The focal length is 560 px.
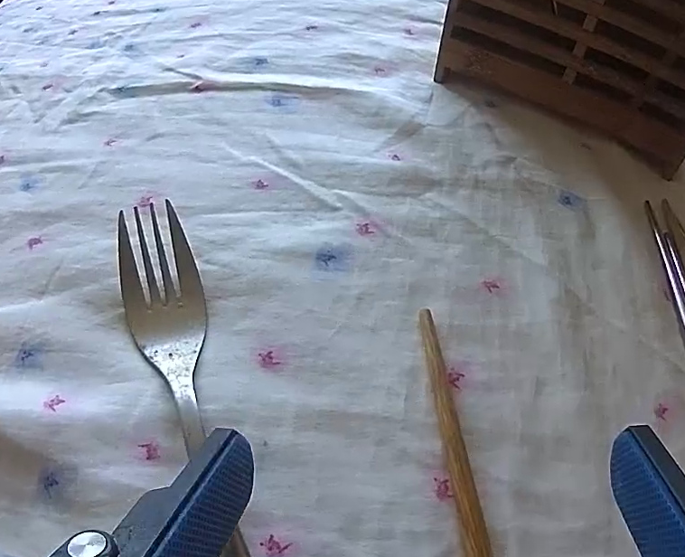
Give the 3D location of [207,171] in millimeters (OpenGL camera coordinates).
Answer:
(-56, 44, -223)

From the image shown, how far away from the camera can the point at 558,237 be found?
0.21 m

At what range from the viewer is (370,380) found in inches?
6.67

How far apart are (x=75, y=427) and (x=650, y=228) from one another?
0.24 meters

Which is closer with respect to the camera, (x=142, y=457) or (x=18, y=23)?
(x=142, y=457)

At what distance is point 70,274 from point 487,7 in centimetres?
22.0

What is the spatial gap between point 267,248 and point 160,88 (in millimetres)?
122

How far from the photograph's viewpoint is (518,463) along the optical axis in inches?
6.07

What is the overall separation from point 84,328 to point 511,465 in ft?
0.47

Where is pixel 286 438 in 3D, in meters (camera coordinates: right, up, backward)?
(-0.017, -0.045, -0.155)

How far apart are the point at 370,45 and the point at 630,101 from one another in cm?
14.6

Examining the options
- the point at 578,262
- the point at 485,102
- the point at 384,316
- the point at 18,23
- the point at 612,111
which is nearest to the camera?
the point at 384,316

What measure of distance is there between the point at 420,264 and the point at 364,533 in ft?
0.32

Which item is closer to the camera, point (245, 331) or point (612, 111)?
point (245, 331)

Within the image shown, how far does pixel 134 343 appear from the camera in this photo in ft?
0.56

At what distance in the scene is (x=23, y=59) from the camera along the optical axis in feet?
0.92

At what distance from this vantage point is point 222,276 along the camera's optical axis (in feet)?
0.62

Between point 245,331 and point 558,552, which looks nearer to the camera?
point 558,552

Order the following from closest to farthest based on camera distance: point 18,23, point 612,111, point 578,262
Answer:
point 578,262
point 612,111
point 18,23

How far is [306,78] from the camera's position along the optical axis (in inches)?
10.72

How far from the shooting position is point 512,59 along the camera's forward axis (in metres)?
0.26

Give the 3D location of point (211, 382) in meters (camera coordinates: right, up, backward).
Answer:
(-0.040, -0.031, -0.165)

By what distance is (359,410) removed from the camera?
16.3 centimetres
